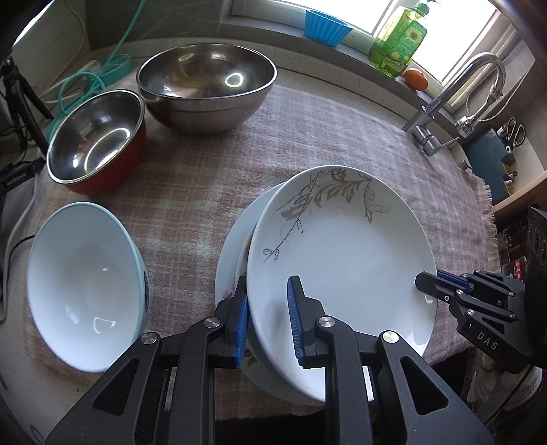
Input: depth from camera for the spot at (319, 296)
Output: The camera is 15.1 cm from the spot at (319, 296).
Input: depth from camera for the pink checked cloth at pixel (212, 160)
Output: The camera is 20.1 cm from the pink checked cloth at pixel (212, 160).
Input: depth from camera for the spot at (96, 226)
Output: The camera is 10.5 cm from the spot at (96, 226).
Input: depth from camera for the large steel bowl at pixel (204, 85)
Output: The camera is 19.4 cm from the large steel bowl at pixel (204, 85).
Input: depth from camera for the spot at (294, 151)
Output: The camera is 23.1 cm from the spot at (294, 151).
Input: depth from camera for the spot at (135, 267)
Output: The camera is 9.8 cm from the spot at (135, 267).
